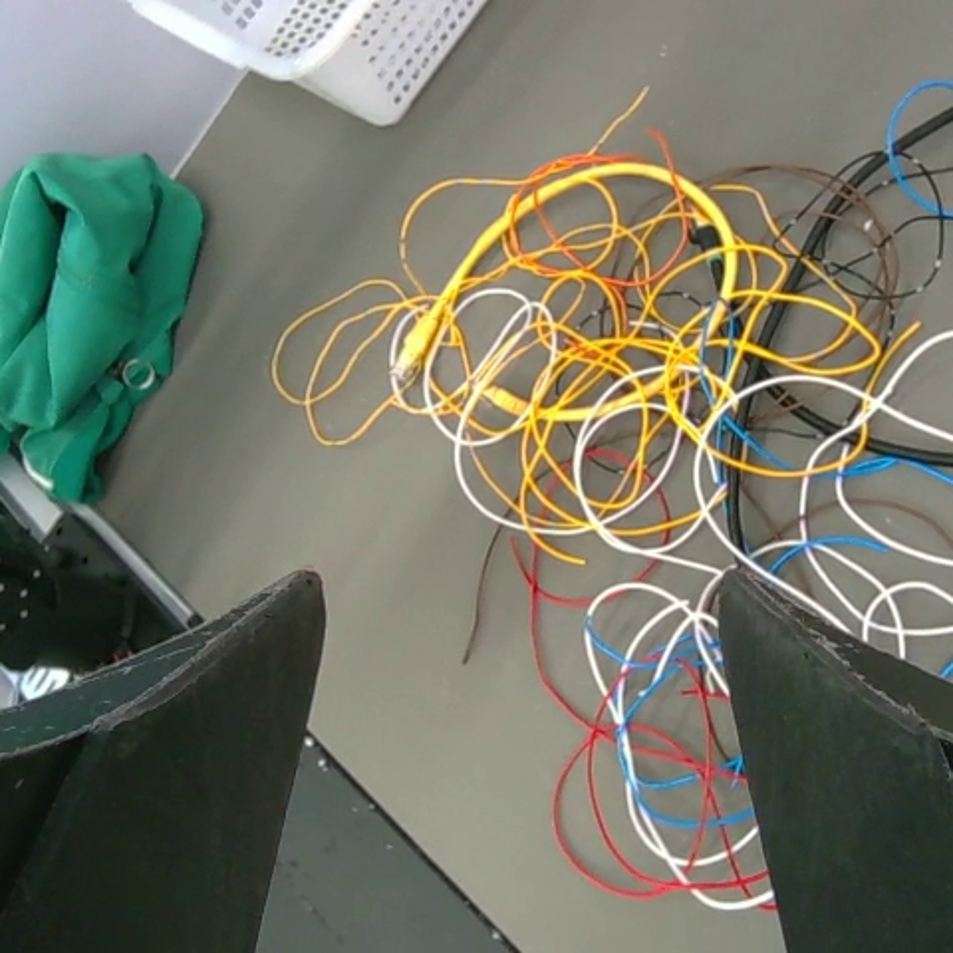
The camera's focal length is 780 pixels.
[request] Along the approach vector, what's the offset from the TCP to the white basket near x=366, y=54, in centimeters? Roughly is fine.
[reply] 43 centimeters
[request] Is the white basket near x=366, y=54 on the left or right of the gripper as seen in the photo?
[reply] left
